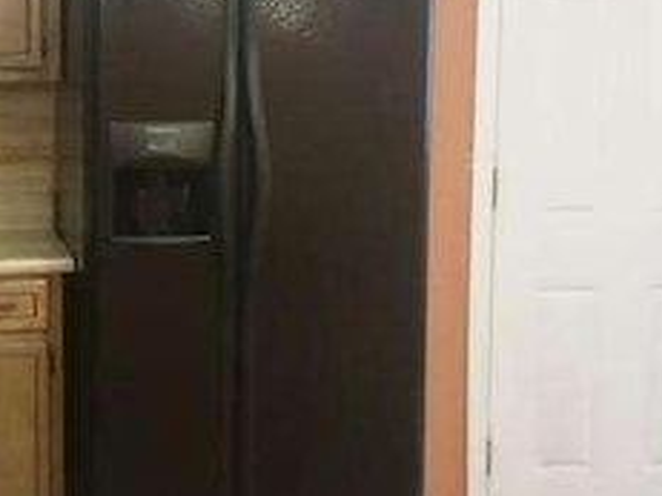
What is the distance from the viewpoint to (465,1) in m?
3.85

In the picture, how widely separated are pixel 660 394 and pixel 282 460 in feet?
3.53

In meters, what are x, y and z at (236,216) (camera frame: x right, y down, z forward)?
(-0.23, -0.08, 3.64)

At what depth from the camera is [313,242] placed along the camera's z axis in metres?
3.71

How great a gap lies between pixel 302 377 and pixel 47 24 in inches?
46.4

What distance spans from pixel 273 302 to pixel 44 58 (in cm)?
95

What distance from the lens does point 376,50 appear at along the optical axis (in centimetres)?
367

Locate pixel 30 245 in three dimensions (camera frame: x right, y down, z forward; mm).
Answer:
(-825, -7, 4038)

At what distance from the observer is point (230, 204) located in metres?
3.63

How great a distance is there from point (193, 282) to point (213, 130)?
38 cm

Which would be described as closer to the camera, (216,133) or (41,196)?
(216,133)

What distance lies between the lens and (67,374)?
3777 millimetres

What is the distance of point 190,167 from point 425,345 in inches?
30.7

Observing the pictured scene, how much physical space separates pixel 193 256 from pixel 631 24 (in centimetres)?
131

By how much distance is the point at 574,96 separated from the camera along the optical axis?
3971mm

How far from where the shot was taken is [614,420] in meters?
4.12

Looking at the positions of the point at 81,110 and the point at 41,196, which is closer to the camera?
the point at 81,110

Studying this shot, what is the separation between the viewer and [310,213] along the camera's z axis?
12.1 feet

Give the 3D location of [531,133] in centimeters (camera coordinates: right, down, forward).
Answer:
(51, -30, 396)

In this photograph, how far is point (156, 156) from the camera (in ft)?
11.8
